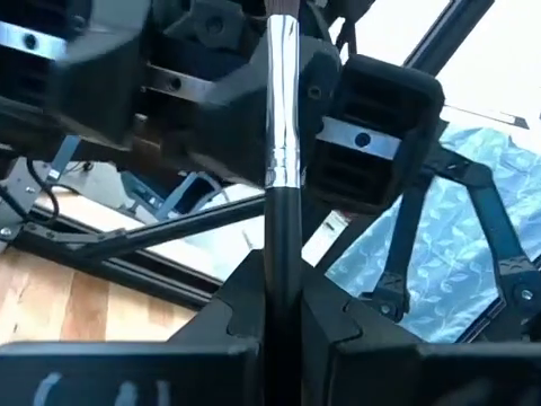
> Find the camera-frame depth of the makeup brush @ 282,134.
approximately 8.8 cm
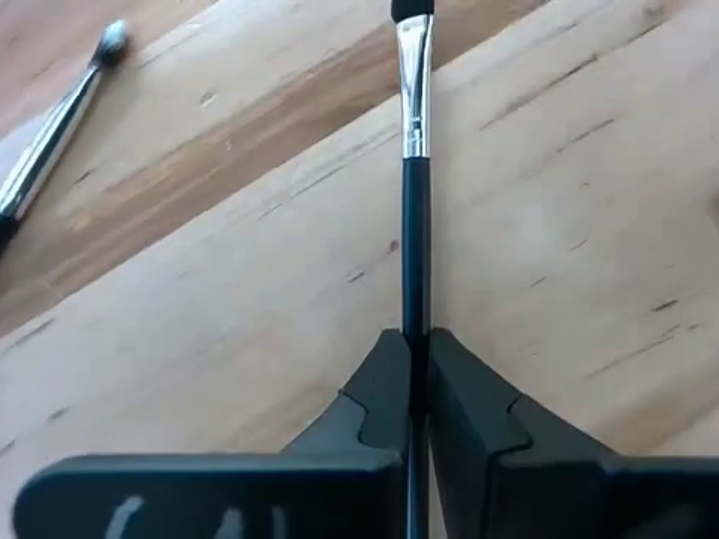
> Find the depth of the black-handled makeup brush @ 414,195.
approximately 10.0 cm
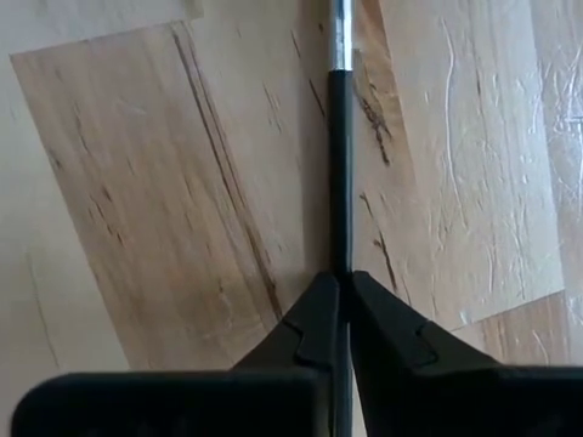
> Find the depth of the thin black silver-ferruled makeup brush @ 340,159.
approximately 8.8 cm
